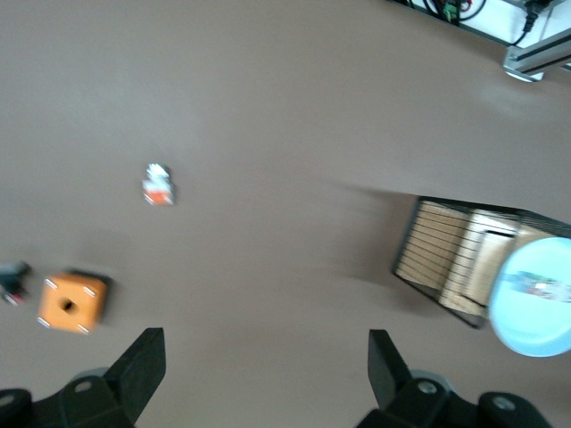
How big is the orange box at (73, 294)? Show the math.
True size: about 8.9 cm
Endpoints: (67, 329), (77, 273)
Size in the image = sqrt((77 - 67)^2 + (329 - 273)^2) = 57 px
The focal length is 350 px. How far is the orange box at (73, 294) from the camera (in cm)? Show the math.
Distance = focal length * true size / size in the image = 350 * 8.9 / 57 = 54.6 cm
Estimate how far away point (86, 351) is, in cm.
61.6
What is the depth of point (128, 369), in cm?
11.8
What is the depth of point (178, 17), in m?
0.562
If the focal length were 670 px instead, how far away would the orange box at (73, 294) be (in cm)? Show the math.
Distance = focal length * true size / size in the image = 670 * 8.9 / 57 = 104.6 cm
